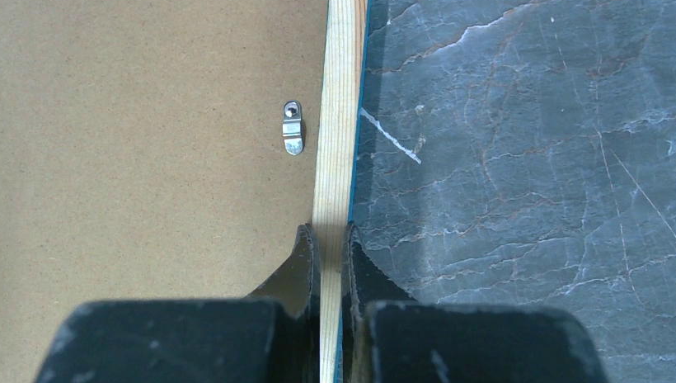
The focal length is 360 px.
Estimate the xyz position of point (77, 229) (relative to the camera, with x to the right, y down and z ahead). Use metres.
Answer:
(-0.125, 0.019, 0.170)

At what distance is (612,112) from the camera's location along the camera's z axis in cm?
14.7

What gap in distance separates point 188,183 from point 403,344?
0.501 feet

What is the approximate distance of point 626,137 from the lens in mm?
147

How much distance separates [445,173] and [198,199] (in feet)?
0.369

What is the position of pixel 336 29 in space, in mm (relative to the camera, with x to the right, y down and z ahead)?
(0, -65, 142)

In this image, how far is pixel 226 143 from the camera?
0.161 metres

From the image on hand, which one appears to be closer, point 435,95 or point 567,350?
point 567,350

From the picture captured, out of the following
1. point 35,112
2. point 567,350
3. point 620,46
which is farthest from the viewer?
point 35,112

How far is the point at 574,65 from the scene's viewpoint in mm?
148

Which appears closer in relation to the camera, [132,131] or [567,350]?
[567,350]

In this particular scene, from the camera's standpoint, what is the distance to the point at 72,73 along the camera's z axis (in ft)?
0.537

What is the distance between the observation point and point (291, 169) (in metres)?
0.159

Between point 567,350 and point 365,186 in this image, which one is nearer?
point 567,350

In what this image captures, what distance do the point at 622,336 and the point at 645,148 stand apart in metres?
0.081

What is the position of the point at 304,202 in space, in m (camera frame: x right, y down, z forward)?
(-0.015, 0.005, 0.160)

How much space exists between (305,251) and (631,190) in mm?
140

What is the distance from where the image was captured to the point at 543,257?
0.507 feet

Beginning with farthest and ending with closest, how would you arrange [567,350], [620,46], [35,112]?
[35,112] > [620,46] > [567,350]

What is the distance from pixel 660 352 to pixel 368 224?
136 mm

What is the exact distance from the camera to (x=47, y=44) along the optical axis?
164 millimetres

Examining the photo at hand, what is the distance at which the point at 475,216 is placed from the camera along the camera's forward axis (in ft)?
0.513

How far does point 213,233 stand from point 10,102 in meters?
0.115
